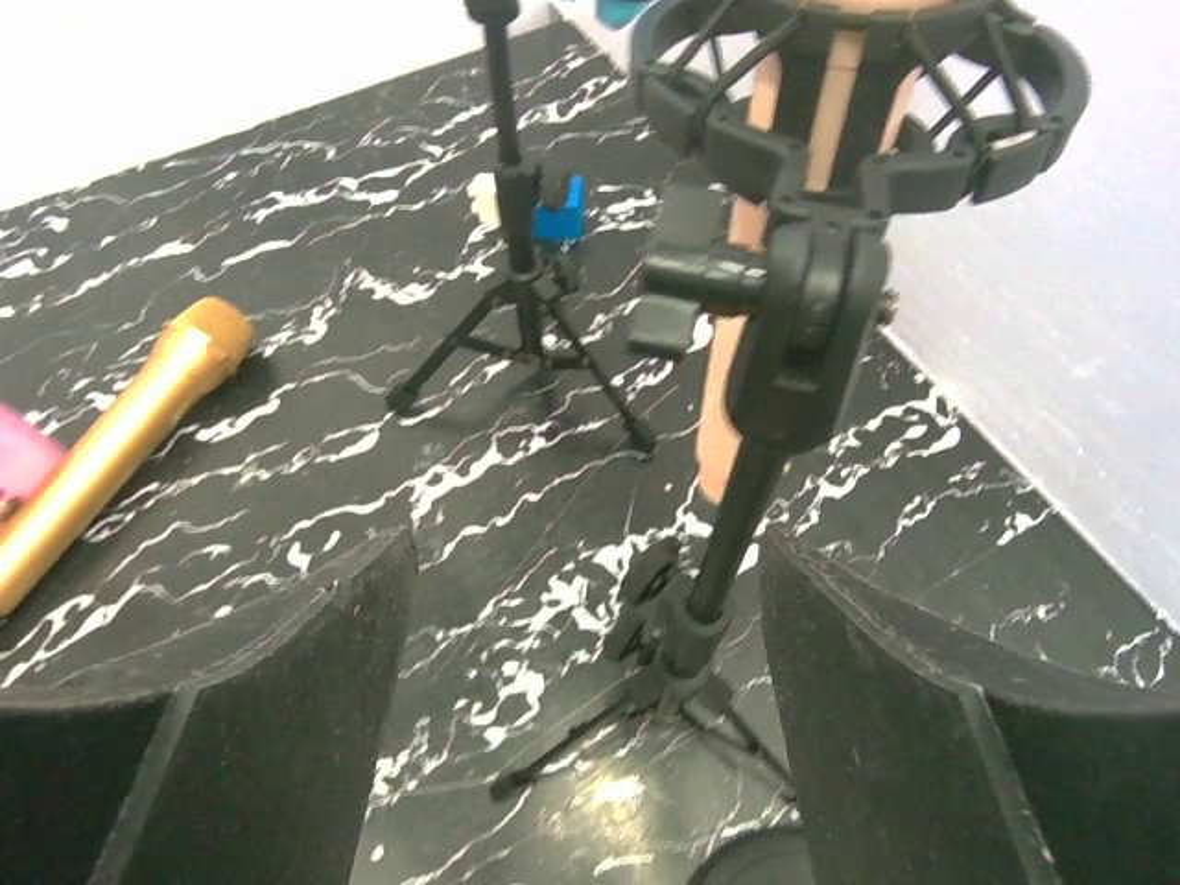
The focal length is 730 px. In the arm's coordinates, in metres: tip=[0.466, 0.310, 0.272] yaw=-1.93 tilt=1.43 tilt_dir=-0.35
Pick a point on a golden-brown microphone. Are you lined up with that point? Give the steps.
Golden-brown microphone: at (203, 345)
Spot straight below the gripper: (590, 756)
Error right in the image ≈ -0.237 m
Error up in the image ≈ 0.225 m
Image right, in the arm's axes = (cos(yaw), sin(yaw)) = (cos(-1.93), sin(-1.93)) = (-0.352, -0.936)
Image up, in the arm's axes = (-sin(yaw), cos(yaw)) = (0.936, -0.352)
Move = error right * image right + error up * image up = -0.237 * (-0.352, -0.936) + 0.225 * (0.936, -0.352) = (0.294, 0.143) m
Target = tip + move = (0.466, 0.310) + (0.294, 0.143) = (0.760, 0.453) m
Distance to move = sqrt(0.294^2 + 0.143^2) = 0.327 m
Lined up (within 0.02 m)? 0.327 >= 0.02, so no
